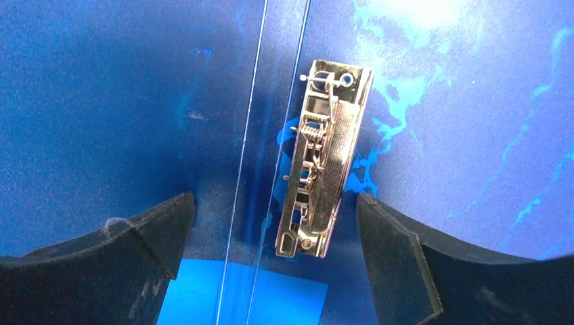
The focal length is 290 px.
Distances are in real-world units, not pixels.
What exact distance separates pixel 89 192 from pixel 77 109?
46 millimetres

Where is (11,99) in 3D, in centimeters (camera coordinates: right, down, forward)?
(-14.4, -3.4, 15.1)

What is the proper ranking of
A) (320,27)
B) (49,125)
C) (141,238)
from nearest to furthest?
(141,238) → (320,27) → (49,125)

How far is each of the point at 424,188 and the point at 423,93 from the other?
0.048 meters

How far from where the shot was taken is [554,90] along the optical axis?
5.18 inches

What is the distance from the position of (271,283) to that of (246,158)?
0.076 metres

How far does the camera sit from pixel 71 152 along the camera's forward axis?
157 millimetres

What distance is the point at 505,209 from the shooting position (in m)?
0.149

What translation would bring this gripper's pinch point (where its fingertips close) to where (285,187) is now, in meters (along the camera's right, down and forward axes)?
(0.007, -0.006, 0.005)

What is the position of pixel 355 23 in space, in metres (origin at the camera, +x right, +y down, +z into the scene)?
(0.030, -0.063, 0.130)

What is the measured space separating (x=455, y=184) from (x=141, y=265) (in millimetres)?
144

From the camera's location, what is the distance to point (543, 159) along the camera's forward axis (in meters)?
0.140

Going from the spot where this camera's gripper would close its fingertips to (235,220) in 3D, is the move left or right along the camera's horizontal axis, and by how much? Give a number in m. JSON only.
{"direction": "left", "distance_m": 0.021}

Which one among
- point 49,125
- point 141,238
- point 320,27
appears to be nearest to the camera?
point 141,238

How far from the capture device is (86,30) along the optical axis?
0.455 feet

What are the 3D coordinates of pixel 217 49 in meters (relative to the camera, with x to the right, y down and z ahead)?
(-0.033, -0.054, 0.137)

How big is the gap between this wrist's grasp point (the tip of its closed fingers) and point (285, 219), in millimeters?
12

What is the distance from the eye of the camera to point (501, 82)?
0.434ft

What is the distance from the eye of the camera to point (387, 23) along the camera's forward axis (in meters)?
0.129

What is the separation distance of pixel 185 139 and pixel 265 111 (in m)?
0.044

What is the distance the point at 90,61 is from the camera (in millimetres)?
143

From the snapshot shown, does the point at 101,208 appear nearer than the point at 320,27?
No

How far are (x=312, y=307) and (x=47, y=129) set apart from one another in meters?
0.178

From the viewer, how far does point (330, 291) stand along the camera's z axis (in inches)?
6.69

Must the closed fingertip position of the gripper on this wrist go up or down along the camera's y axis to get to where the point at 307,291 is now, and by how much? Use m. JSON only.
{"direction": "down", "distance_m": 0.056}

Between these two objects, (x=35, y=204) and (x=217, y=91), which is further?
(x=35, y=204)

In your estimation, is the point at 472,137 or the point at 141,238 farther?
the point at 472,137
